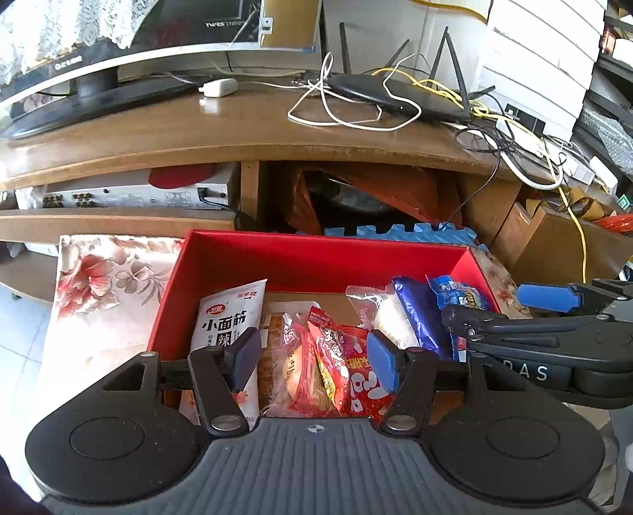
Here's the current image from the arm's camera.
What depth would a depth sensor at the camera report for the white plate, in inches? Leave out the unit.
No white plate in this image.

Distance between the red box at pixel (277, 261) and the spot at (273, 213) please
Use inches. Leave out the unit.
5.1

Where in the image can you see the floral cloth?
(99, 285)

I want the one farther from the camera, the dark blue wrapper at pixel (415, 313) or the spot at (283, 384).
dark blue wrapper at pixel (415, 313)

